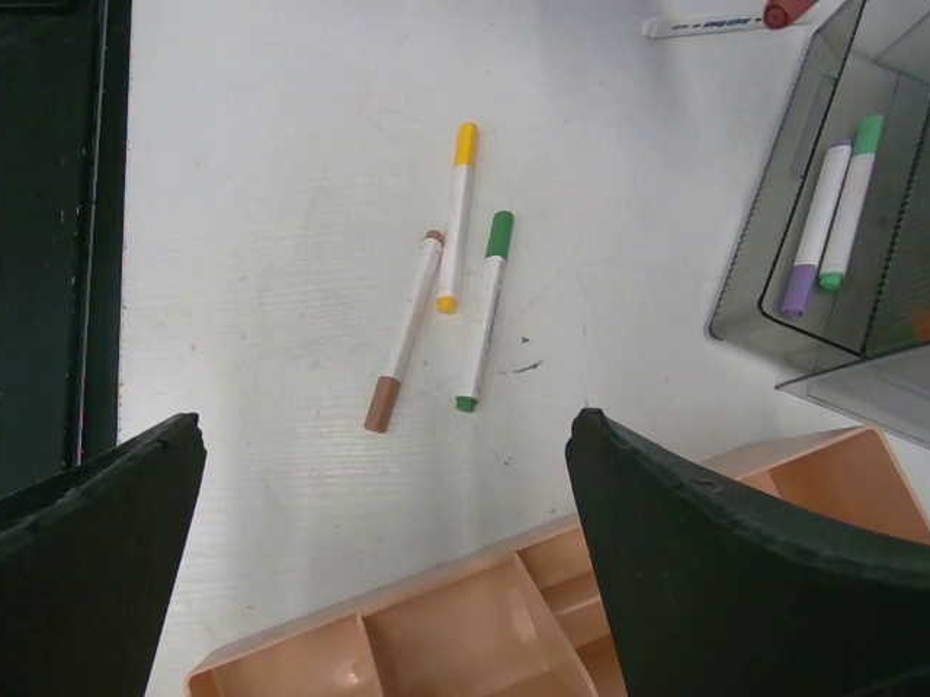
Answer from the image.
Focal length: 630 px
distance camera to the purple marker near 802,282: 14 inches
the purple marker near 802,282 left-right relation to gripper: right
